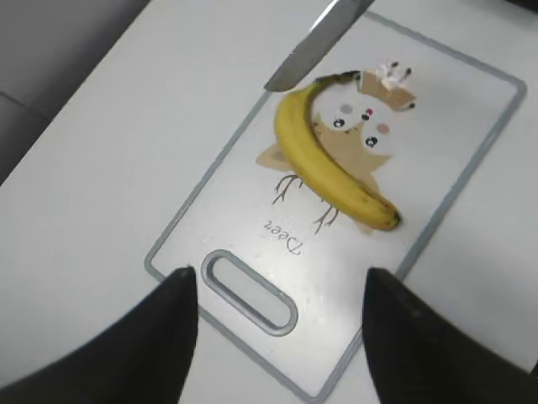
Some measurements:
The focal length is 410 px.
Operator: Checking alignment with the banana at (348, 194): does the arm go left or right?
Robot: For the banana at (348, 194), it's right.
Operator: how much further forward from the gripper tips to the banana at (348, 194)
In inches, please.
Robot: 9.9 inches.
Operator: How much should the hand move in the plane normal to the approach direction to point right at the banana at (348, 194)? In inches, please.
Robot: It's 2.6 inches right and 2.5 inches down.
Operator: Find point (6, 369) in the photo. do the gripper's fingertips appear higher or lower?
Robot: In the photo, the gripper's fingertips appear higher than point (6, 369).
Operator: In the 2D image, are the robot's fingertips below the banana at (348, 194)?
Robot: Yes.
